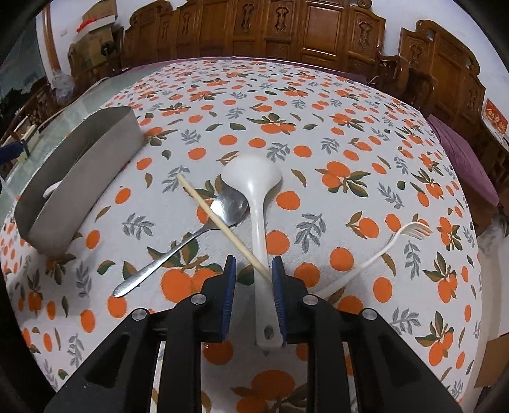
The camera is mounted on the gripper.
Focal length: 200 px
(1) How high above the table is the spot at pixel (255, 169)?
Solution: 20 millimetres
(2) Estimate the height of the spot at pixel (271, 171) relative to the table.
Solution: 17 millimetres
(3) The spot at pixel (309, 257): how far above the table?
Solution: 0 millimetres
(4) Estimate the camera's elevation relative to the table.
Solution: 136 millimetres
